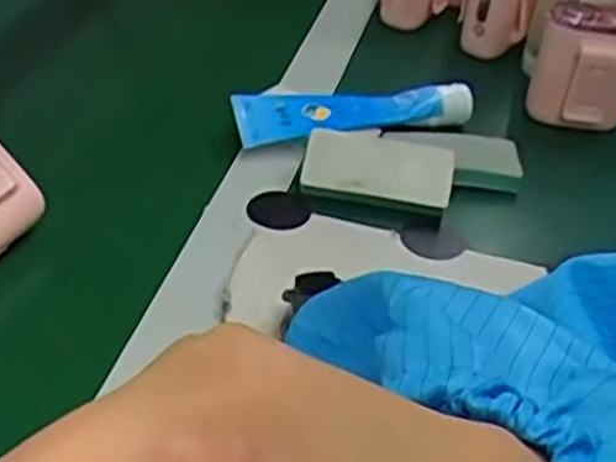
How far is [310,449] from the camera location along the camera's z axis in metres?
0.12

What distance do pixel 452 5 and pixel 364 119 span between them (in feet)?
0.71

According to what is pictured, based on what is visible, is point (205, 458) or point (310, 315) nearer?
point (205, 458)

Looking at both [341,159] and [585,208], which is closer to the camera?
[341,159]

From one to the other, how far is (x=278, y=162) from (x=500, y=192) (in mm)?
145

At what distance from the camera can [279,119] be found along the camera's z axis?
584 mm

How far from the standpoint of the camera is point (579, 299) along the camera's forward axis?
0.32 meters

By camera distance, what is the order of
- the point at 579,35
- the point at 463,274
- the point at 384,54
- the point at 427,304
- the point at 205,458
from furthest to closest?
the point at 384,54 → the point at 579,35 → the point at 463,274 → the point at 427,304 → the point at 205,458

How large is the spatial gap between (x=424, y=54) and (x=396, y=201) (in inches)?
10.36

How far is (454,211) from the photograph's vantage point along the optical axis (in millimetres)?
547

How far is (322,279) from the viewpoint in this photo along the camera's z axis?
0.47 m

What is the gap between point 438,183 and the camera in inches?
21.08

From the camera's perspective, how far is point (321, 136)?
0.54m

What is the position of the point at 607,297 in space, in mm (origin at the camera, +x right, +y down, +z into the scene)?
(111, 24, 324)

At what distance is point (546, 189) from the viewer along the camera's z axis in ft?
2.15

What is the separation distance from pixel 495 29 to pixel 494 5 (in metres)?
0.03

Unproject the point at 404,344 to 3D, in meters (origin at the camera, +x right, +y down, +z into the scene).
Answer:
(0.022, 0.026, 0.203)

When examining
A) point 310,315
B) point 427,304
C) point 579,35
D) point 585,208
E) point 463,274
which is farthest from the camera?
point 585,208

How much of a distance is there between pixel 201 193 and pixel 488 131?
245mm

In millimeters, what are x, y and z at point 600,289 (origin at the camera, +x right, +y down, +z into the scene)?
(108, 22, 325)

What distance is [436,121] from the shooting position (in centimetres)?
59.5

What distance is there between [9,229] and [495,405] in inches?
13.92

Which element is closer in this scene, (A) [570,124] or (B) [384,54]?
(A) [570,124]
